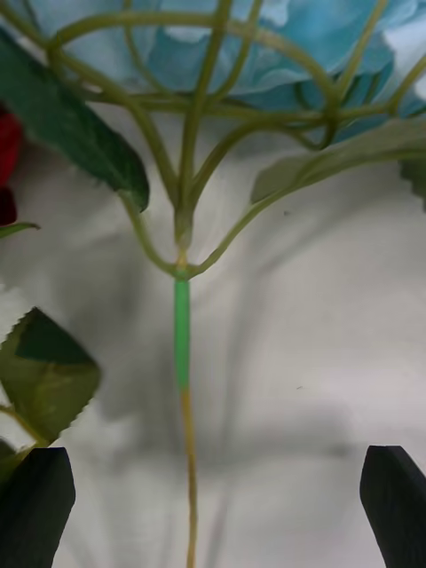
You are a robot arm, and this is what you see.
[request] How far apart are the spot at (219, 318) and the spot at (344, 126) in real space, point to point? Roughly is fine. Reply in plain English.
[reply] Taking depth into account, the spot at (219, 318) and the spot at (344, 126) are 6 centimetres apart.
[request] depth of the spot at (154, 288)
Roughly is fine. Reply in plain English.
[reply] Relative to the camera, the spot at (154, 288) sits at a depth of 11 centimetres.
[request] between the spot at (344, 126) and the spot at (68, 319) which is further from camera
Reply in plain English.
[reply] Of the spot at (344, 126) and the spot at (68, 319), the one with the larger depth is the spot at (68, 319).
[request] How far is the spot at (28, 201) from where the picture was taken? Roughly is fine. Reply in plain English.
[reply] The estimated depth of the spot at (28, 201) from the camera is 11 centimetres.
[request] I need to know if the spot at (146, 330) is closer than 6 centimetres to the camera.
[reply] No.
[request] Let me know the depth of the spot at (40, 245). Roughly is fine. Reply in plain English.
[reply] The estimated depth of the spot at (40, 245) from the camera is 11 centimetres.
[request] At what distance from the camera does the spot at (219, 318) appear? Roughly is fine. Reply in plain English.
[reply] The image puts the spot at (219, 318) at a depth of 11 centimetres.
